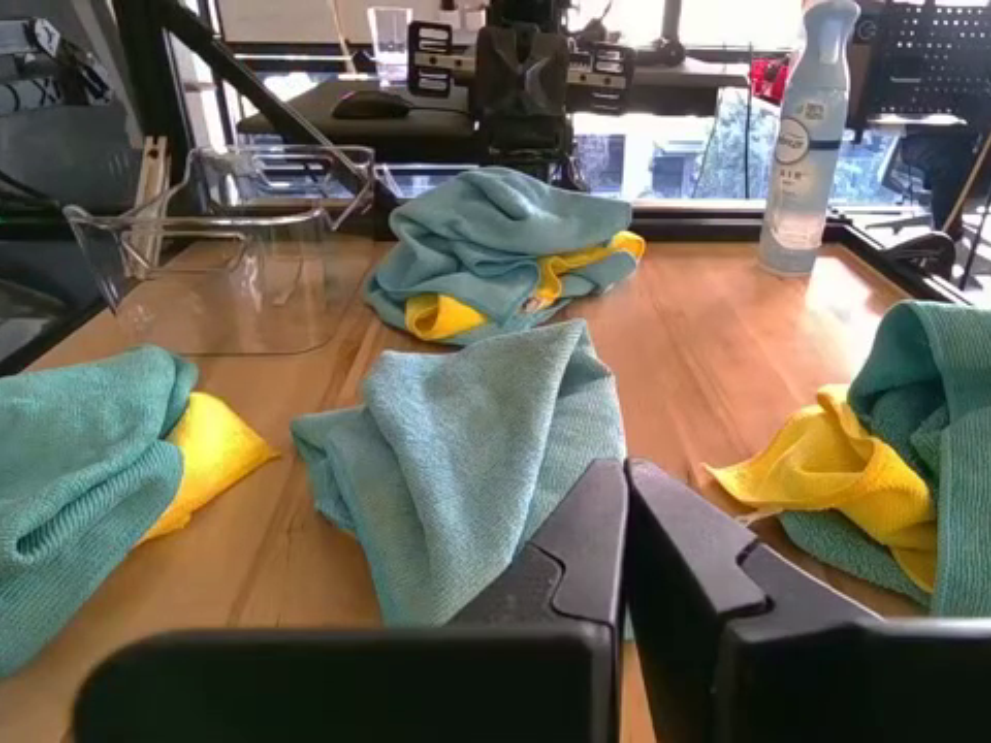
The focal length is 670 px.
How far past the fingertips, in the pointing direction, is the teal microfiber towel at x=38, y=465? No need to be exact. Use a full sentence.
In the gripper's forward direction, the gap from the tips to the teal microfiber towel at x=38, y=465 measures 17 cm.
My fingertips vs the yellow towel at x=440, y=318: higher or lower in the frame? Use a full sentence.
In the frame, the fingertips appear lower than the yellow towel at x=440, y=318.
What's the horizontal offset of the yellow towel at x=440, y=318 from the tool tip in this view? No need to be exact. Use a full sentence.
The lateral move that lines the hand up with the yellow towel at x=440, y=318 is 10 cm to the left.
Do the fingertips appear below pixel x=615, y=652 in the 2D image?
No.
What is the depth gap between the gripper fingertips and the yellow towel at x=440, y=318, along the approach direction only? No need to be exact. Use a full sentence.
Projected onto the approach axis, the distance from the fingertips to the yellow towel at x=440, y=318 comes to 39 cm.
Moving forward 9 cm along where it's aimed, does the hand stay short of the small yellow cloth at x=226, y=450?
yes
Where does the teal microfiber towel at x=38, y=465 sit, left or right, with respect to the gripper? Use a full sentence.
To reach the teal microfiber towel at x=38, y=465, the hand has to go left.
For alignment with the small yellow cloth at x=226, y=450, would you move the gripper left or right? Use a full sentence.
The side of the gripper that the small yellow cloth at x=226, y=450 is on is the left.
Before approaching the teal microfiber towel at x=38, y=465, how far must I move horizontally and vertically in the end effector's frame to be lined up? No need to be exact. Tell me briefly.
Move 25 cm to the left and 9 cm down.
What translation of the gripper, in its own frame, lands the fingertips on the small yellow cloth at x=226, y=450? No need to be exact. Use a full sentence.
Shift 20 cm to the left, 11 cm down and 23 cm forward.
